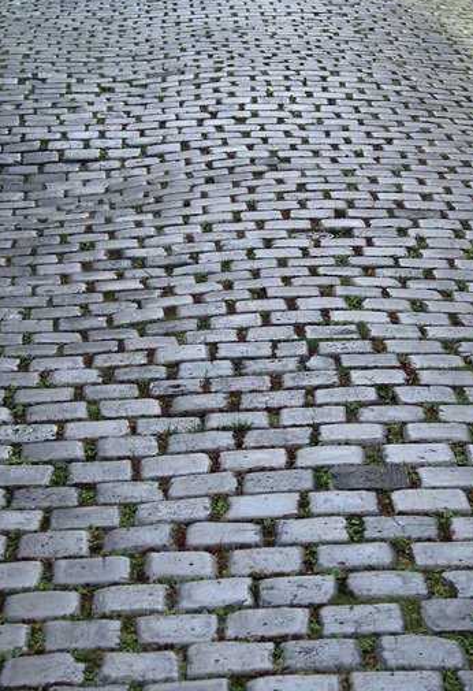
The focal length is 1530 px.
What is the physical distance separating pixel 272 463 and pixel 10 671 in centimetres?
121

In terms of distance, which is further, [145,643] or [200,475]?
[200,475]

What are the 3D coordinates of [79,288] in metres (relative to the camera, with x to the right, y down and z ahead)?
(-0.61, -0.22, 5.97)

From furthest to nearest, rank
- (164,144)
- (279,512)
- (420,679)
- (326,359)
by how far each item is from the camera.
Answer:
(164,144)
(326,359)
(279,512)
(420,679)

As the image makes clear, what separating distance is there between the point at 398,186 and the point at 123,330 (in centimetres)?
228

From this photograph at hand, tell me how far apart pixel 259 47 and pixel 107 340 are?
6037 mm

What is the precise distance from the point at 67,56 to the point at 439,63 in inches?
101

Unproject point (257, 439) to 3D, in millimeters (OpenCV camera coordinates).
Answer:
(62, 278, 4511)

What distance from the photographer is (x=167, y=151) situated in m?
8.08

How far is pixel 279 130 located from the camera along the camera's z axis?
843 cm

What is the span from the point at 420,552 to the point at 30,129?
5.30 metres

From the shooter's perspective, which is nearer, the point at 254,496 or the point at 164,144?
the point at 254,496

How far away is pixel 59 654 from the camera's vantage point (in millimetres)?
3432

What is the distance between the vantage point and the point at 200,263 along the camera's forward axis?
20.3ft

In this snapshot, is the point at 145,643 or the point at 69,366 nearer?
the point at 145,643

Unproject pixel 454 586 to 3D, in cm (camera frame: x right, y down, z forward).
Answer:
(52, 58, 369)

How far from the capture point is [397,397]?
4812mm

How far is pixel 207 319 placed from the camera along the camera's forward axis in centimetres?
555

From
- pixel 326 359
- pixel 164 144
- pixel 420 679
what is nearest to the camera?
pixel 420 679

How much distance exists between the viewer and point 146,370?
5082 millimetres

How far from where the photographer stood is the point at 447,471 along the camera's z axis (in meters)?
4.29

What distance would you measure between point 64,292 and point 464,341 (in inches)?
62.6

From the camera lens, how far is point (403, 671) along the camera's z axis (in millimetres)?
3344
